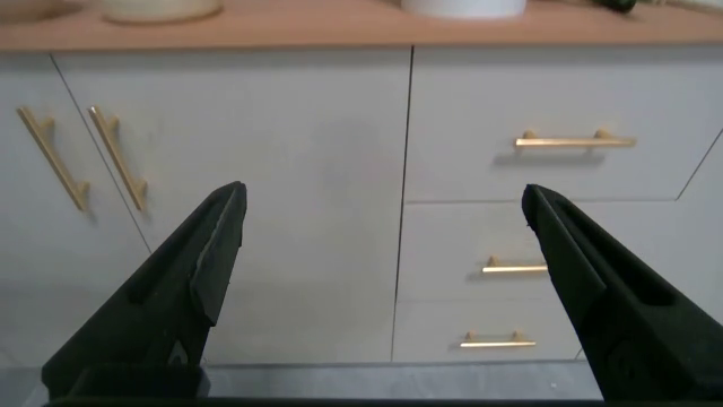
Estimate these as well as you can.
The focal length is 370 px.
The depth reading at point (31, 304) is 69 centimetres.
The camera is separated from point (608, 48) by 39 centimetres.
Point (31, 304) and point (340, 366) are 63 centimetres apart.
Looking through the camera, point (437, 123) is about 44 centimetres away.
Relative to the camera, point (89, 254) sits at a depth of 59 centimetres.
